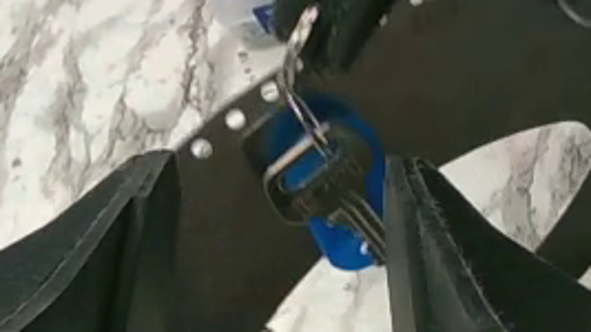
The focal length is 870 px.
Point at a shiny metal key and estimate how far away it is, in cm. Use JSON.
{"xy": [328, 195], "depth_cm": 19.0}
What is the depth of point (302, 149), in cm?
18.5
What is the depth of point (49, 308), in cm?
8.4
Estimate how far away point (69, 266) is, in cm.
9.4
